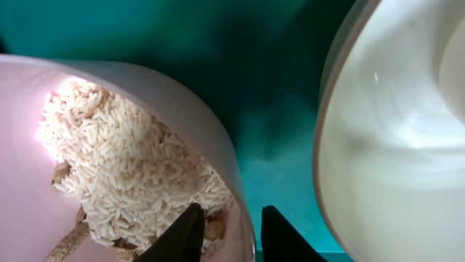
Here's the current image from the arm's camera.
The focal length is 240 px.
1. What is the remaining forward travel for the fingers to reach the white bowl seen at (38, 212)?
~1.4 cm
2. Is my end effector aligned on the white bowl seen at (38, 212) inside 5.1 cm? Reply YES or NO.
NO
